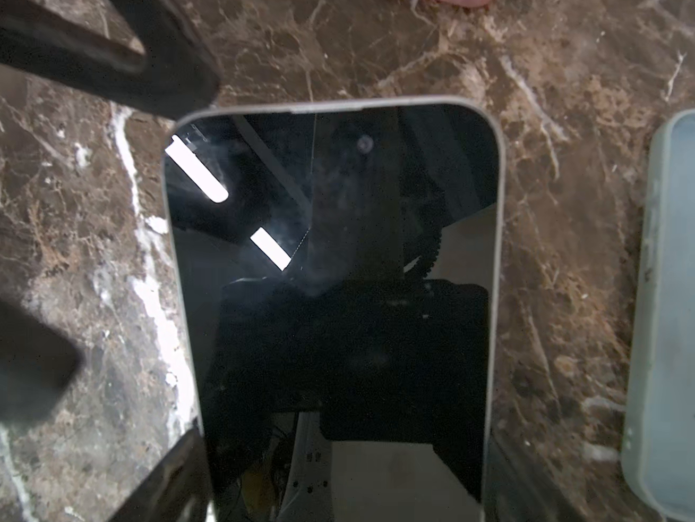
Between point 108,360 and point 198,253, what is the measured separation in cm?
11.7

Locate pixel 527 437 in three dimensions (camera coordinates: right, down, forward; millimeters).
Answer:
(71, 65, 144)

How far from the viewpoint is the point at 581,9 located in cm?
16.6

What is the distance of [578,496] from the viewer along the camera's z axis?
0.460ft

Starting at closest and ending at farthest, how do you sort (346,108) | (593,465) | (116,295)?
1. (346,108)
2. (593,465)
3. (116,295)

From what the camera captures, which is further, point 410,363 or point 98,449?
point 98,449

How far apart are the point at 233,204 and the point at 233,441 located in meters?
0.054

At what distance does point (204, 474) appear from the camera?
0.093m

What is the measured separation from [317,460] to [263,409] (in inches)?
0.73

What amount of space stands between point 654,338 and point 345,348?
13.8cm

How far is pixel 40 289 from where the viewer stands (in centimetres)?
16.5

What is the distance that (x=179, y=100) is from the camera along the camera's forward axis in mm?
80

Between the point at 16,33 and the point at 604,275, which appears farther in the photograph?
the point at 604,275

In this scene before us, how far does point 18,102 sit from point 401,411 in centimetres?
23.1

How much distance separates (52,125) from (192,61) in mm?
156

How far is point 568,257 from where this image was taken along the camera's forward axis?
15.2 centimetres

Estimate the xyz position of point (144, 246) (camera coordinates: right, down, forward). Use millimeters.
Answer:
(-94, -6, 164)

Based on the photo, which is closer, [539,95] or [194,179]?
[194,179]

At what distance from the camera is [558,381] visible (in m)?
0.146

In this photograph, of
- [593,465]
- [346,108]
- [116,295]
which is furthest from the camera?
[116,295]

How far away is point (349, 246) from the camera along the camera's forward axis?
0.076 metres

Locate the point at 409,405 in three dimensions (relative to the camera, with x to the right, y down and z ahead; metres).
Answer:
(0.015, 0.032, 0.086)

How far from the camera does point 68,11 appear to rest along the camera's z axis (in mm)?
184
